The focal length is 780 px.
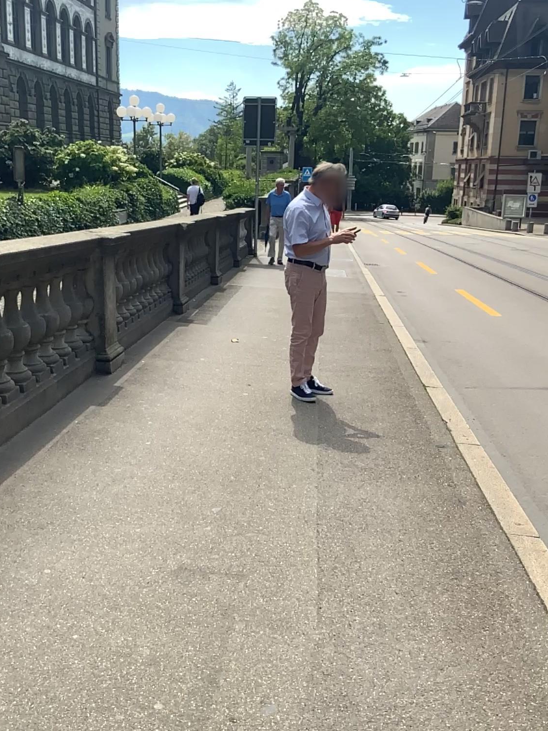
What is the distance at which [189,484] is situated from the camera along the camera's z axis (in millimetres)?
3843

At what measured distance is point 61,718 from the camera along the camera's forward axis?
212 cm

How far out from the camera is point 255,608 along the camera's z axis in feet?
9.09

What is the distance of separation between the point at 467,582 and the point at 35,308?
2996mm

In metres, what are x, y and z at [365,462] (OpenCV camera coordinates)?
(0.50, 0.53, 4.33)

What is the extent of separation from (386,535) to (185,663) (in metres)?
1.28

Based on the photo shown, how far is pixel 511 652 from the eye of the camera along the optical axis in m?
2.62

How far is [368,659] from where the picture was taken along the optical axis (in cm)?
252

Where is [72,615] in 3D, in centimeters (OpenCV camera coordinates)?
(-68, 84, 261)

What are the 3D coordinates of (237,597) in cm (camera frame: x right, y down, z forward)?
(-13, 84, 283)

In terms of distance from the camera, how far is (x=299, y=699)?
7.54 feet

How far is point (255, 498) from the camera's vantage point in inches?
147

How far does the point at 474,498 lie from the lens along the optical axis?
153 inches

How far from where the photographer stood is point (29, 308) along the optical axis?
4590 mm

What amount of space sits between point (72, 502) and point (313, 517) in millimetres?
1098
